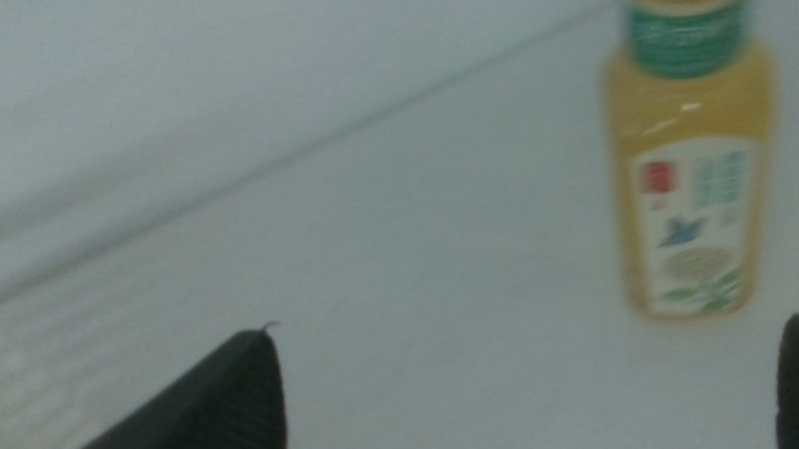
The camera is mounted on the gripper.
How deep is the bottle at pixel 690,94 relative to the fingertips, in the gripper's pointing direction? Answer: roughly 16.4 centimetres
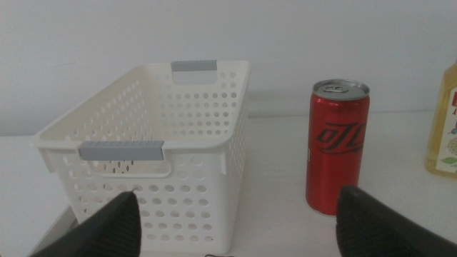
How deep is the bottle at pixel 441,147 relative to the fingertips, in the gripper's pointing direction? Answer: roughly 26.5 centimetres
